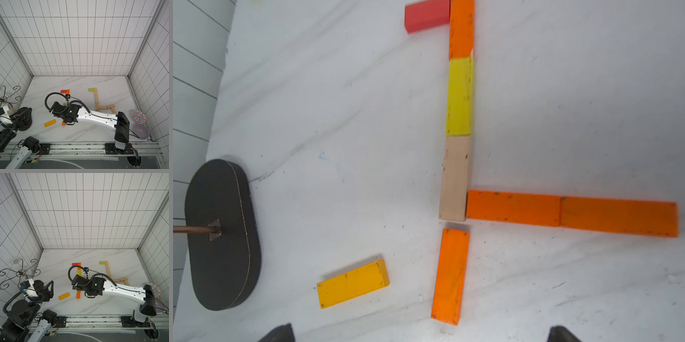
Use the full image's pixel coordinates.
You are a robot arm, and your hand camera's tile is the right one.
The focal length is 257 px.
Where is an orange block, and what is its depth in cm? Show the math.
Location: (450, 276)
Edge pixels: (437, 275), (464, 278)
Size in the image = √((464 - 437)² + (278 - 275)²) = 27 px
Real size ≈ 2.9 cm
Depth = focal length · real size / size in the image = 257 · 2.9 / 27 = 27.6 cm
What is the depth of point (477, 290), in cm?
27.1
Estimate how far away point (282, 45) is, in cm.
42.7
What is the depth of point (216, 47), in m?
0.487
